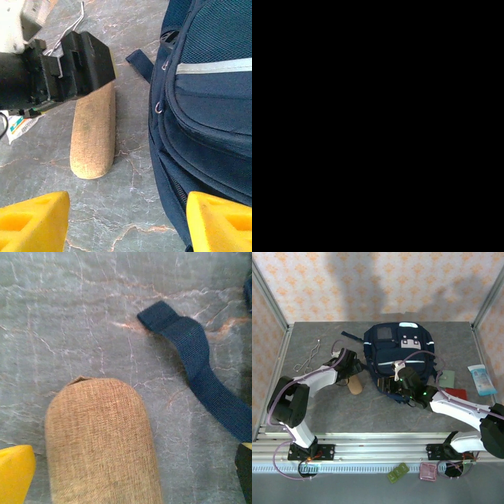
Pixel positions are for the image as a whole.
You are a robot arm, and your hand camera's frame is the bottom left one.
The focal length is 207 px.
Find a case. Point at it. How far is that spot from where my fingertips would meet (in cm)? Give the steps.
Where the fingertips would meet: at (133, 454), depth ≈ 9.4 cm
Case: at (99, 441), depth ≈ 10.7 cm
Ahead = object depth - fingertip depth = 10.7 - 9.4 = 1.3 cm
Right of the fingertips ≈ -1.7 cm
Down from the fingertips ≈ -0.2 cm
Total distance = √(ahead² + right² + down²) = √(1.3² + (-1.7)² + (-0.2)²) = 2.1 cm
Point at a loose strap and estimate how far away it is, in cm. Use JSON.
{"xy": [201, 383], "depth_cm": 16.2}
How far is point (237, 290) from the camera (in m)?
0.184
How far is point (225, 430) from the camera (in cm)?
16.6
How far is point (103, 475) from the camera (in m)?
0.104
